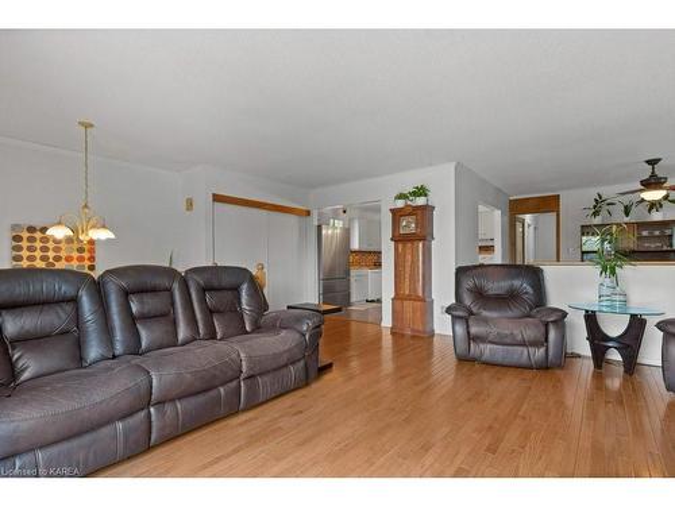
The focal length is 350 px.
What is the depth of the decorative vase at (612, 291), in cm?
347.9
